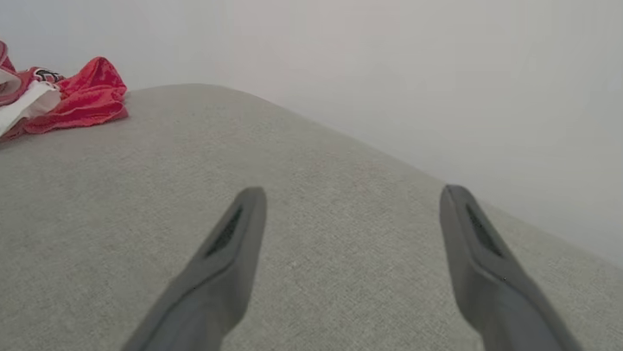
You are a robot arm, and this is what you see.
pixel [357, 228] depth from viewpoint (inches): 12.2
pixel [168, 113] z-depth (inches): 18.4
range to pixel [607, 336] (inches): 9.5
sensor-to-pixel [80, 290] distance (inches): 10.0
